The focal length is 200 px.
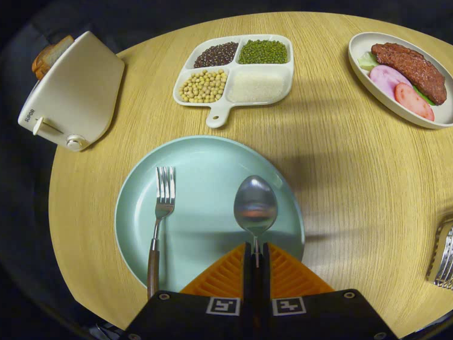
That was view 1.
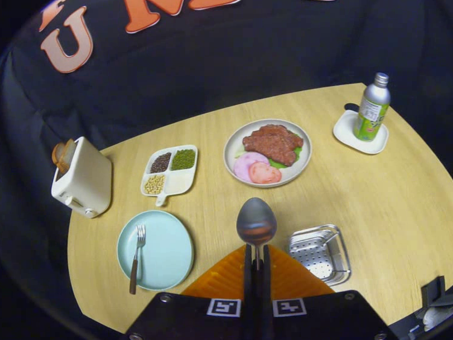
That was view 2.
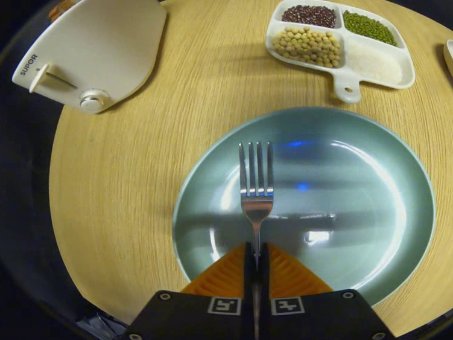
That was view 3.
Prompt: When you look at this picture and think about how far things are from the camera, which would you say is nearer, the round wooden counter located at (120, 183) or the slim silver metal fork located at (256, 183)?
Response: The slim silver metal fork.

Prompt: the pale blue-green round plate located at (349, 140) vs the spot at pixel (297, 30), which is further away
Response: The spot at pixel (297, 30).

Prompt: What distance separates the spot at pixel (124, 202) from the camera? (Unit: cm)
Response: 20.5 cm.

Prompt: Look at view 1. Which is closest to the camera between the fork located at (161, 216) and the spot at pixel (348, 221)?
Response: The spot at pixel (348, 221).

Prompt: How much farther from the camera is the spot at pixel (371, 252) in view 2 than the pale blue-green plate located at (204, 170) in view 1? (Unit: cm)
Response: 3.8 cm.

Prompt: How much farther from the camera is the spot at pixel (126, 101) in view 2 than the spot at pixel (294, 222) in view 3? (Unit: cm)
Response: 49.3 cm.

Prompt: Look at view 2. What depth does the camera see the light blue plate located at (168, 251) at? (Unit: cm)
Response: 36.9 cm.

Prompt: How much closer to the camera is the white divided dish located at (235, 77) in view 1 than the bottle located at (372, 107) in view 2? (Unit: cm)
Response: 6.3 cm.

